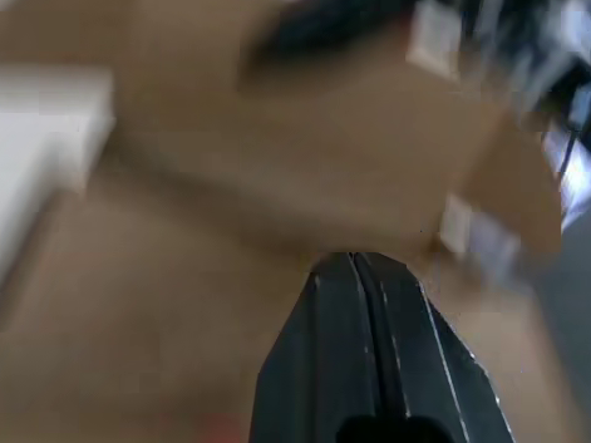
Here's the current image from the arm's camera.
Find the depth of the spot at pixel [419, 304]. -> Around 6.9 centimeters
The spot at pixel [479, 384] to the spot at pixel [256, 413], how far? -> Around 2.8 centimeters
Note to self: check how much farther the spot at pixel [320, 21] is from the camera than the spot at pixel [479, 384]. -> Around 11.8 centimeters
Along the viewing direction, how far away is the spot at pixel [256, 413]? -> Around 5.9 centimeters
In this picture, how far from the camera is the spot at pixel [74, 181]? -> Around 16.5 centimeters
Where along the depth axis is the spot at pixel [323, 265], counting from the camera? -> Around 8.3 centimeters
Estimate how far from the lens the spot at pixel [392, 360] is. -> Around 6.0 centimeters
How far is it from the spot at pixel [323, 265] over to the spot at pixel [74, 181]? -> Around 11.4 centimeters
